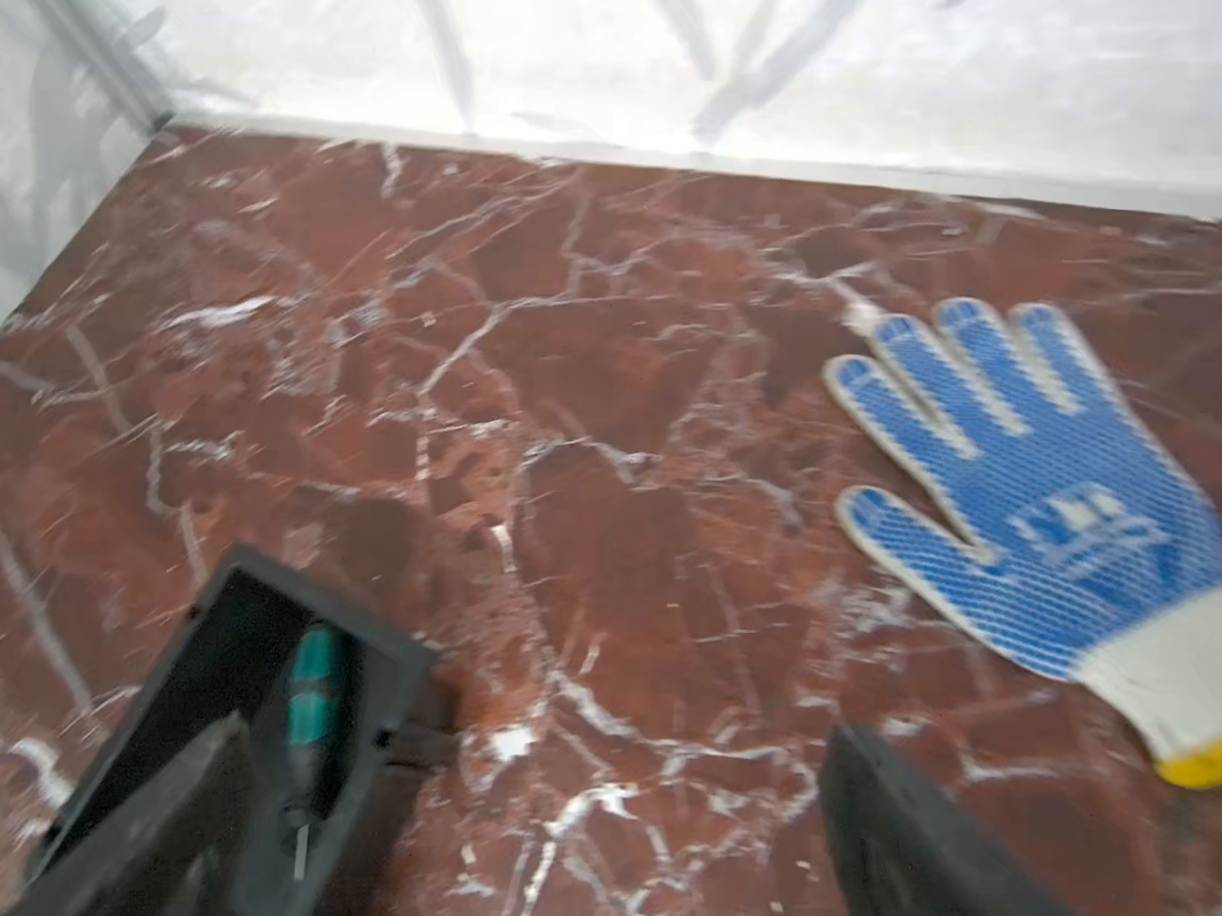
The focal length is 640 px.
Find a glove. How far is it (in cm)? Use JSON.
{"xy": [1086, 562], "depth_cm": 28.5}
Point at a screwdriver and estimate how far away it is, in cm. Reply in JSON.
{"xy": [316, 660], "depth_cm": 32.4}
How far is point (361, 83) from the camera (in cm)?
56.8
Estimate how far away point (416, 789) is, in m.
0.30
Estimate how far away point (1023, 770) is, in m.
0.26
